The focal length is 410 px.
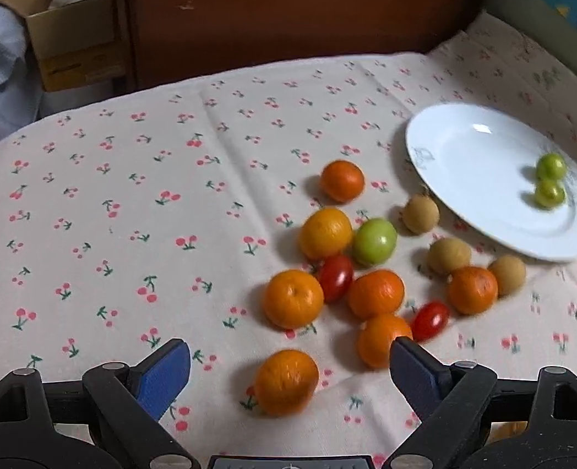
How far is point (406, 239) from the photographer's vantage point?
281mm

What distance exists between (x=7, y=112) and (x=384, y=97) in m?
0.513

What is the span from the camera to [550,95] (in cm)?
38.6

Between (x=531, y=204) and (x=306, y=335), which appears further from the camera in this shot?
(x=531, y=204)

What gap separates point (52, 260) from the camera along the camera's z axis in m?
0.242

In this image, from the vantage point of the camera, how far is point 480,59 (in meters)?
0.450

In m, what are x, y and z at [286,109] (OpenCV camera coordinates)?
(-0.002, -0.116, 0.370)

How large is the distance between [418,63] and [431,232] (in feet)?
0.947

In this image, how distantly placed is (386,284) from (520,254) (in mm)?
135

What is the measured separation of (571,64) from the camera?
0.358 m

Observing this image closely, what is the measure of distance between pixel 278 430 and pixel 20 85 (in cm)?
59.6

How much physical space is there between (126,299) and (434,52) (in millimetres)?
475

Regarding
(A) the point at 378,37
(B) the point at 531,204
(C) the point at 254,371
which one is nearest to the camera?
(C) the point at 254,371

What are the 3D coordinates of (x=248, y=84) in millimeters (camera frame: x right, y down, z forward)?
(-40, -151, 393)

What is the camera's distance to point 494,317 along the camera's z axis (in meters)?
0.241

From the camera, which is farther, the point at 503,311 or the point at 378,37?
the point at 378,37

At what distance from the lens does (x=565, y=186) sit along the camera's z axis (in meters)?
0.337

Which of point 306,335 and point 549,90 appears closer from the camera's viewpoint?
point 306,335

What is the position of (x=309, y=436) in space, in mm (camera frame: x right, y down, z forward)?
(10, 101, 188)

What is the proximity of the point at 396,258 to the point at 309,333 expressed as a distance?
0.084 m

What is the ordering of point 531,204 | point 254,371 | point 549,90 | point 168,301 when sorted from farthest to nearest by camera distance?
point 549,90, point 531,204, point 168,301, point 254,371

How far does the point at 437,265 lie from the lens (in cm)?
25.5

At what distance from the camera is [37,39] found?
1.464ft
